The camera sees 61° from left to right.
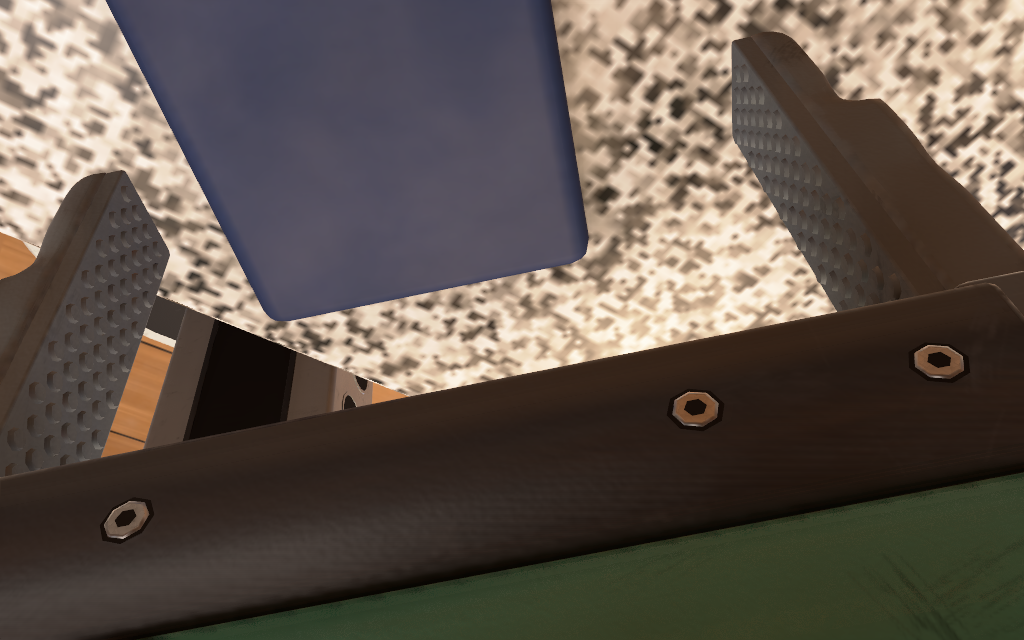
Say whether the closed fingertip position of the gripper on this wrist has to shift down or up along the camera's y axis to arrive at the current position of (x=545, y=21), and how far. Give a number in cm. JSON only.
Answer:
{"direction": "up", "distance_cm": 3.3}

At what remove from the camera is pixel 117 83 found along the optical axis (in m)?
0.196

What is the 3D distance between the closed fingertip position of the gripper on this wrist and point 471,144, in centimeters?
4.1

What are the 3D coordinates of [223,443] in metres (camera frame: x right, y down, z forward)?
(-0.027, 0.012, 0.081)

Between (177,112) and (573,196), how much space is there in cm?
9.3

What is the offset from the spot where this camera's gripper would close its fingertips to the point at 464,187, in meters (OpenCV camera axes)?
(0.003, -0.001, 0.047)

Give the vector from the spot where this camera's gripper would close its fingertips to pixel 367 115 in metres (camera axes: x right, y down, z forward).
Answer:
(-0.018, -0.015, 0.033)

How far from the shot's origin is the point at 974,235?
0.102 metres

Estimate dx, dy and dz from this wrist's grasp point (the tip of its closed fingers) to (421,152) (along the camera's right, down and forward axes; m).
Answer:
(-0.007, -0.008, 0.040)

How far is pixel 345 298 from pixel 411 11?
0.079 m

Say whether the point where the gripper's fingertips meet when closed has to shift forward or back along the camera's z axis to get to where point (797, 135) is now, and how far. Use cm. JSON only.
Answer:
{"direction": "back", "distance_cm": 3.4}

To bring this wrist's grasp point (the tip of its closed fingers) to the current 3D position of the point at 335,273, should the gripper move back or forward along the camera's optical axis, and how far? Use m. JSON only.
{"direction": "forward", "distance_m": 0.061}

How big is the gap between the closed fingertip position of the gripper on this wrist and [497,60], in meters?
0.038

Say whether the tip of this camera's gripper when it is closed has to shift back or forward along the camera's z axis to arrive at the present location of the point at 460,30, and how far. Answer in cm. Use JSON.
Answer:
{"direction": "forward", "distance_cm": 2.2}

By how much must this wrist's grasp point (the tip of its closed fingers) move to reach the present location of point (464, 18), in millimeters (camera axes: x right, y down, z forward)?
(4, -32, 20)

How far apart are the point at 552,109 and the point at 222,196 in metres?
0.080

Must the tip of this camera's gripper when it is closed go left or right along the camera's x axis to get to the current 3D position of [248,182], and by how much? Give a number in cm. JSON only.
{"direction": "left", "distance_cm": 4.8}

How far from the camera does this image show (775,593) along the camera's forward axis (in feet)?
0.194

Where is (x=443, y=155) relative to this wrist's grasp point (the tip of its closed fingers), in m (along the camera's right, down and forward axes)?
(-0.002, -0.007, 0.041)

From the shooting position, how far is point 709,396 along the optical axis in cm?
7.4
